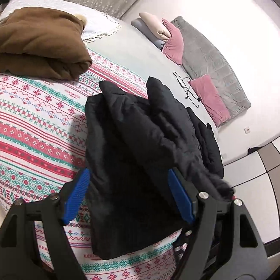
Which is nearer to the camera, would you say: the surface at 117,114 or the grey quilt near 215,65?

surface at 117,114

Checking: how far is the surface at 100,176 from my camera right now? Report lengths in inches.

6.4

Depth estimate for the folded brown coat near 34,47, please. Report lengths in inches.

5.0

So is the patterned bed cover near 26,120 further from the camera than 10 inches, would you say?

Nope.

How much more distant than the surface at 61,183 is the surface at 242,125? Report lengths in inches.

49.7

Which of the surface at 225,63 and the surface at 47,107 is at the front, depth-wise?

surface at 47,107

